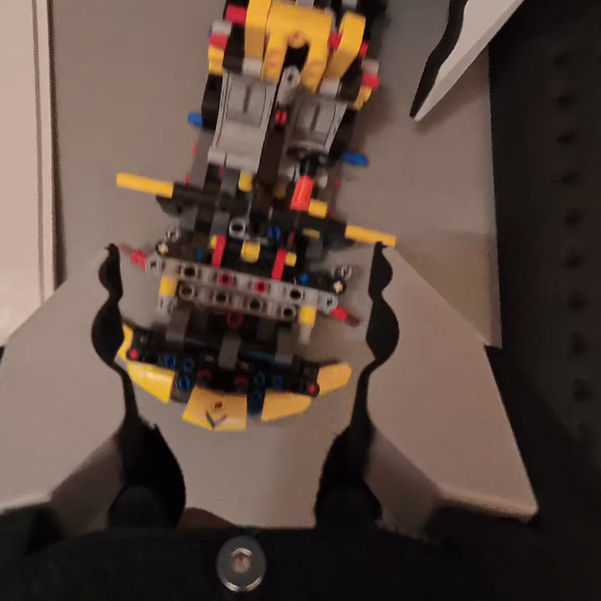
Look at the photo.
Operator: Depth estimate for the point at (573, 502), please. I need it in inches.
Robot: 2.7 in.
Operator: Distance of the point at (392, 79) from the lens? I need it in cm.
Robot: 22.9 cm.
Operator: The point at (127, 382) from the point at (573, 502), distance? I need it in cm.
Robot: 7.5 cm.
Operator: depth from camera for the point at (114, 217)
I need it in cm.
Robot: 19.3 cm.
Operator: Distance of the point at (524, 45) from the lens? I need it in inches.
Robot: 9.0 in.
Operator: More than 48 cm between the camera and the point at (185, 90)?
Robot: No.
